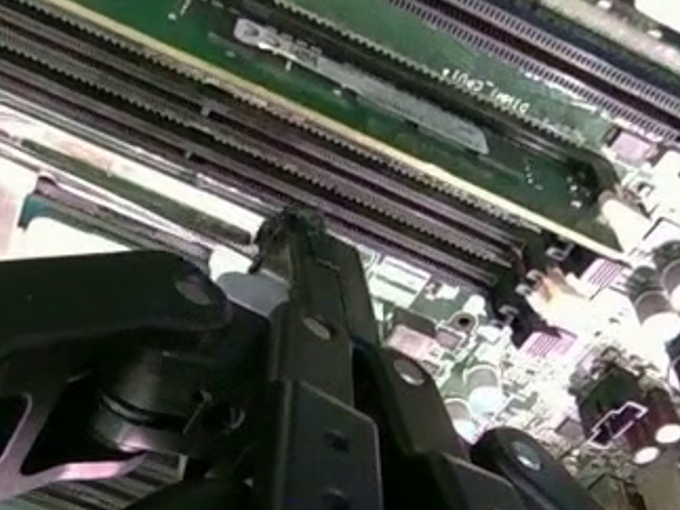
- Work out which of point column 220, row 344 and point column 426, row 74 is closer to the camera.
(A) point column 220, row 344 (B) point column 426, row 74
- (A)
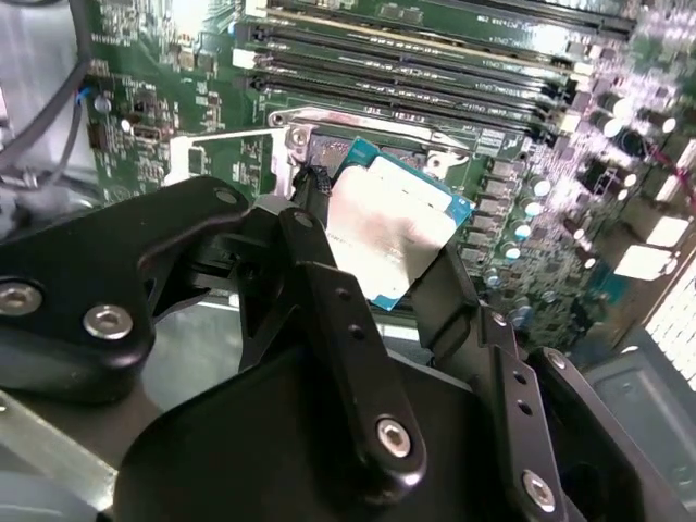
- Work out which of point column 28, row 445 and point column 566, row 227 is closer to the camera.
(A) point column 566, row 227 (B) point column 28, row 445
- (B)
